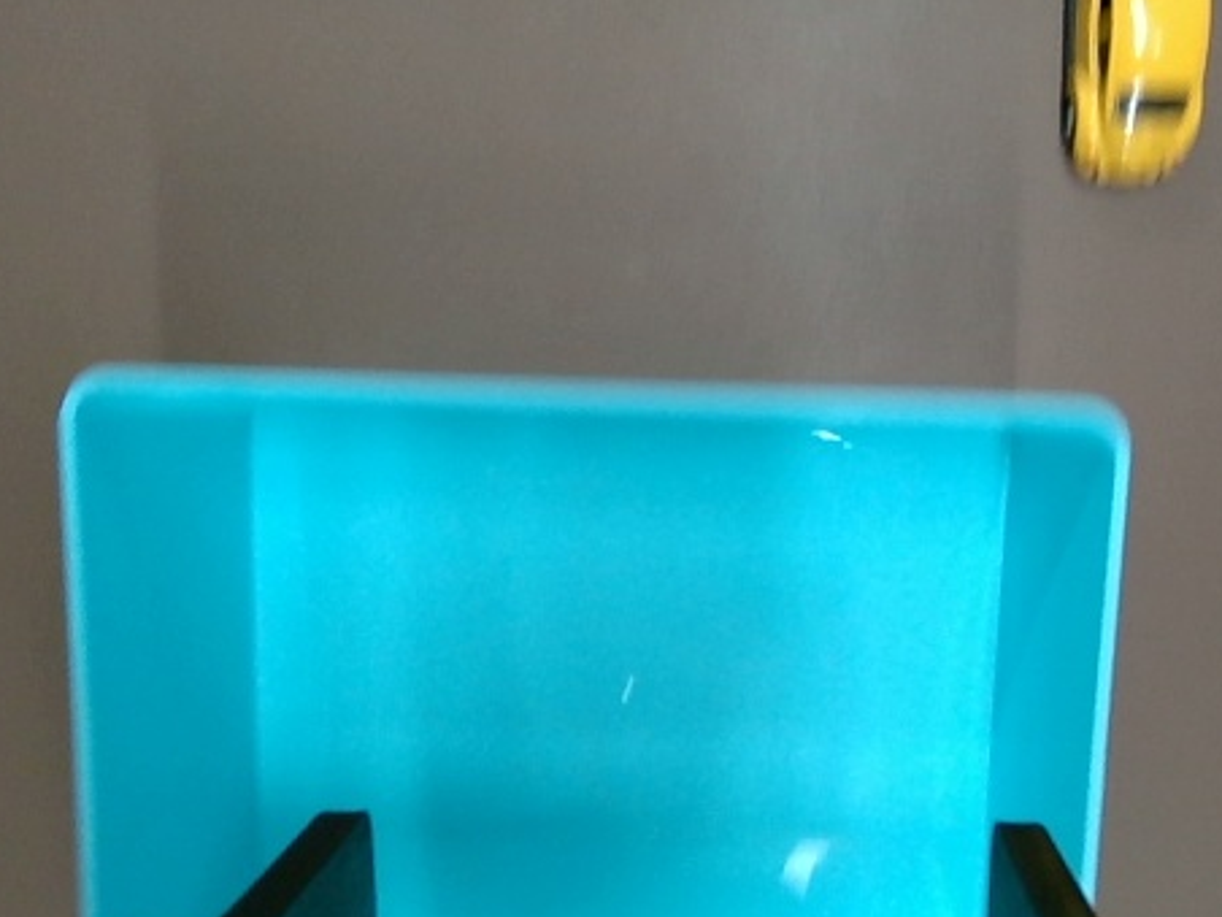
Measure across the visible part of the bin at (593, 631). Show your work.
Actual size ≈ 32.0 cm
Opposite edges: (77, 737), (1104, 771)
Size in the image = √((1104 - 77)² + (771 - 737)²) = 1028 px
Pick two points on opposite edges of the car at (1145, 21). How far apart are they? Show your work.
Actual size ≈ 5.3 cm
Opposite edges: (1064, 20), (1213, 23)
Size in the image = √((1213 - 1064)² + (23 - 20)²) = 149 px
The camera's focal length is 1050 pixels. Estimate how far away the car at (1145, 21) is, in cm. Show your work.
Depth = focal length × actual size / size in the image = 1050 × 5.3 / 149 = 37.3 cm
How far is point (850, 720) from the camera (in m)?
0.425
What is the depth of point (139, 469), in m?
0.342
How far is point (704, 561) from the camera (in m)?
0.417
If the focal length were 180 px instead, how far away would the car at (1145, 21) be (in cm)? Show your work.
Depth = focal length × actual size / size in the image = 180 × 5.3 / 149 = 6.4 cm
